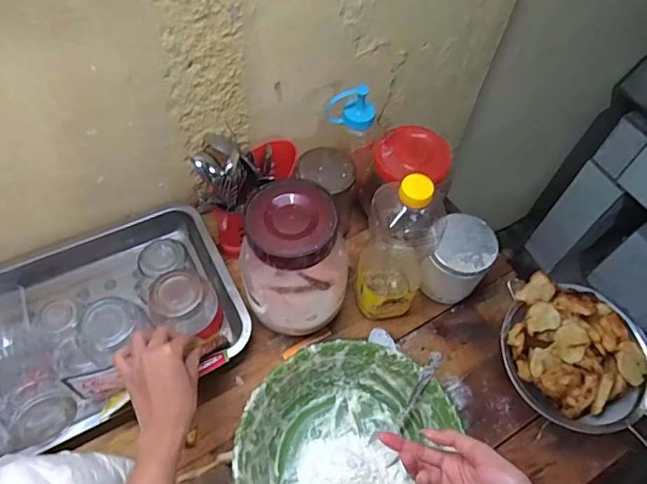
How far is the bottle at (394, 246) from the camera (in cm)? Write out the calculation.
Edges: (417, 173), (384, 318)
True size ≈ 17.8 cm
Size in the image = √((417 - 384)² + (318 - 173)²) = 149 px
Focal length ≈ 480 px
Depth = focal length × true size / size in the image = 480 × 17.8 / 149 = 57.3 cm
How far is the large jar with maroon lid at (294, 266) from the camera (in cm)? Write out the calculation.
Edges: (293, 177), (293, 336)
True size ≈ 18.9 cm
Size in the image = 336 - 177 = 159 px
Depth = focal length × true size / size in the image = 480 × 18.9 / 159 = 57.1 cm
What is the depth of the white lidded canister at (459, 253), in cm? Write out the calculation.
Edges: (480, 218), (437, 302)
True size ≈ 12.9 cm
Size in the image = √((480 - 437)² + (302 - 218)²) = 94 px
Depth = focal length × true size / size in the image = 480 × 12.9 / 94 = 65.9 cm
